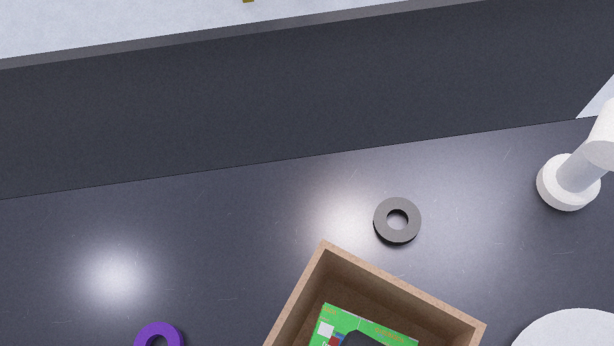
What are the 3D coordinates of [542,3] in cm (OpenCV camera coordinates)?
(35.7, -25.7, 77.6)

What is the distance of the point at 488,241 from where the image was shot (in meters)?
0.750

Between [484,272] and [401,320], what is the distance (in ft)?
0.454

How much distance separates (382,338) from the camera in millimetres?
612

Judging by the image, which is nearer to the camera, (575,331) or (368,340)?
(368,340)

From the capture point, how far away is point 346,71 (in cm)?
88.0

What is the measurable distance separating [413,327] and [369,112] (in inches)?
18.11

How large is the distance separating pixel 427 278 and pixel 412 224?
8.0 cm

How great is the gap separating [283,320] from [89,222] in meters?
0.405

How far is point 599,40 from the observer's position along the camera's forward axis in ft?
2.920

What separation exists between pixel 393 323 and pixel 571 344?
23.5cm

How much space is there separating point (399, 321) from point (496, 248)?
0.180 m

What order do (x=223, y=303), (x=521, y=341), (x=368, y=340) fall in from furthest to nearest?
(x=223, y=303)
(x=521, y=341)
(x=368, y=340)

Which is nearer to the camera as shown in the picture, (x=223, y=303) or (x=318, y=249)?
(x=318, y=249)

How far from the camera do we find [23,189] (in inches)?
45.44

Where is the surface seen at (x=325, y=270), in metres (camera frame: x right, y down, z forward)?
(0.024, 0.129, 0.676)

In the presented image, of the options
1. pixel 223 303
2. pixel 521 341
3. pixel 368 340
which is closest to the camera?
pixel 368 340

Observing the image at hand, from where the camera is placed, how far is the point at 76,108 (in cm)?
88.0

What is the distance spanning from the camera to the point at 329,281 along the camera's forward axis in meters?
0.740

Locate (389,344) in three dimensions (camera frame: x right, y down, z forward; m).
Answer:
(0.098, 0.204, 0.610)

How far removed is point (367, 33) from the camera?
79.2cm

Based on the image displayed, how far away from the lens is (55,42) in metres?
2.126
